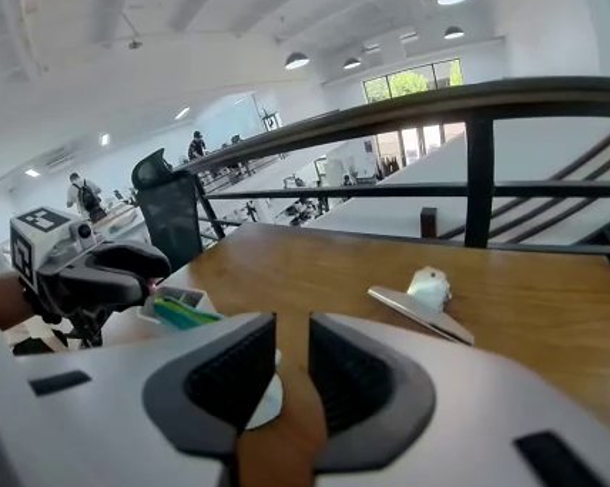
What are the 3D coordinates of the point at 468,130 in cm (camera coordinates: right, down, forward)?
(35.4, -22.4, 35.5)

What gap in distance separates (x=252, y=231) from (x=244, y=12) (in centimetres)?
480.7

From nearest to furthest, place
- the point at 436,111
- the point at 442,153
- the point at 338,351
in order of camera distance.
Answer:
the point at 338,351
the point at 436,111
the point at 442,153

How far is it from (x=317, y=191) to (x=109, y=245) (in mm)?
612

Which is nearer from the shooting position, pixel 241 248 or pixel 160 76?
pixel 241 248

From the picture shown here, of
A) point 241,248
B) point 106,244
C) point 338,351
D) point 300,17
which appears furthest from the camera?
point 300,17

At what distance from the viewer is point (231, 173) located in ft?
16.287

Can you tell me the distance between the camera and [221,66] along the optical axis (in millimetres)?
3555

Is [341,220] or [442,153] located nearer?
[442,153]

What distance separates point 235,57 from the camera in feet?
11.983

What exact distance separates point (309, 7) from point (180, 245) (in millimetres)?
5304

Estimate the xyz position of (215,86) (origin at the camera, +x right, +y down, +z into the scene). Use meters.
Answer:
(-2.004, -3.486, 3.747)

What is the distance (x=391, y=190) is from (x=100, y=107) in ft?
15.822

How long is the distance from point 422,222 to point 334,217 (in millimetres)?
1057

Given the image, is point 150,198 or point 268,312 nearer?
point 268,312

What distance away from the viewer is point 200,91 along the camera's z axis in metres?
3.586

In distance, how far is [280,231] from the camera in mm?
682

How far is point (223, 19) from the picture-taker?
2.587 m

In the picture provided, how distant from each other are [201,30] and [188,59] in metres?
0.666

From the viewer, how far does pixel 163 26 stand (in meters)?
2.090

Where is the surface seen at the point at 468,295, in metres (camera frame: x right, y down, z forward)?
(0.255, 0.090, 0.298)

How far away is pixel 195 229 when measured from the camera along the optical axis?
990 mm

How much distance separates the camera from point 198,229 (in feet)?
3.274
